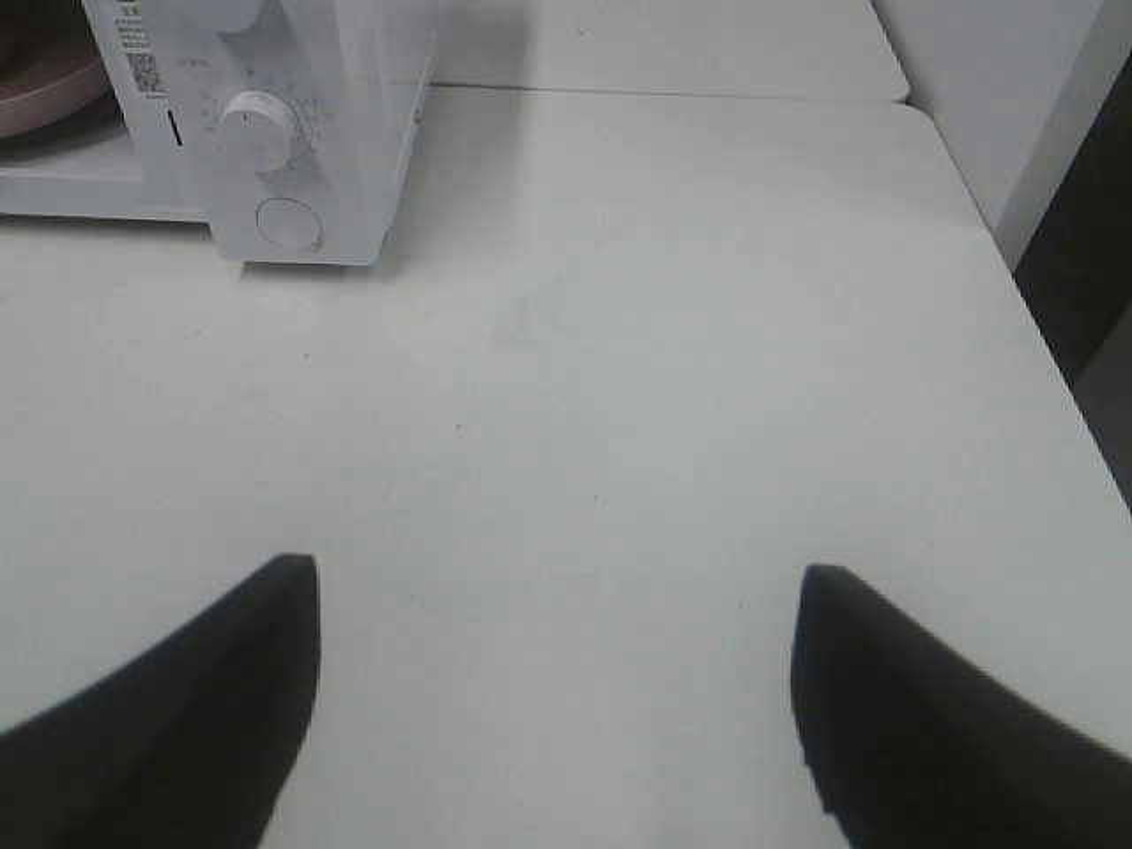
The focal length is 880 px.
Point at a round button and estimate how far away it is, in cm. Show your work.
Position in the image: (260, 140)
Edge pixels: (231, 160), (287, 104)
Size in pixels = sqrt((287 - 231)**2 + (160 - 104)**2) = 79 px
True size ~ 4.2 cm
Distance = focal length * true size / size in pixels = 880 * 4.2 / 79 = 46.8 cm
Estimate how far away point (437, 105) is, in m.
0.675
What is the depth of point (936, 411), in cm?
47.7
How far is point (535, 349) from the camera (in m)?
0.501
